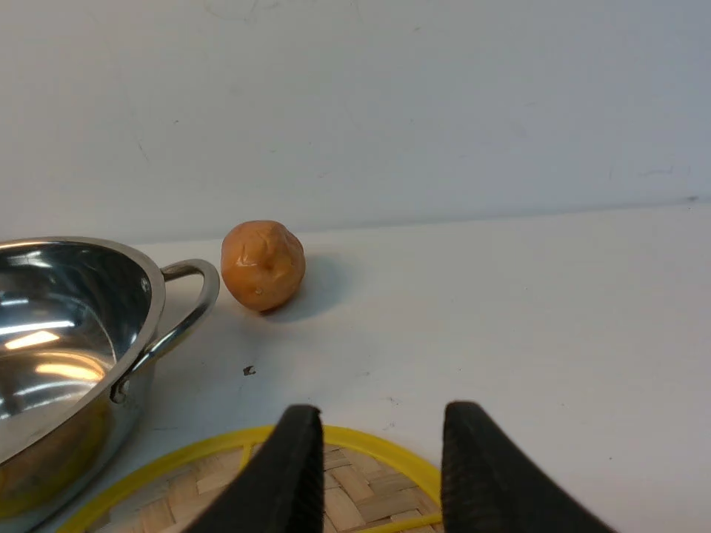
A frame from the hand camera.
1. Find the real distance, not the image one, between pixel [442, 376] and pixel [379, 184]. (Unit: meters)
0.244 meters
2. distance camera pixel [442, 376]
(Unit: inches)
16.6 inches
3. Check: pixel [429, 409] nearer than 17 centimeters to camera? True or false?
false
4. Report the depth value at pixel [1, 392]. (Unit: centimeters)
46.1 centimeters
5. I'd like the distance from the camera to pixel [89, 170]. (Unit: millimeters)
644 millimeters
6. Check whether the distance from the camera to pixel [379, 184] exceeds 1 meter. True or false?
false
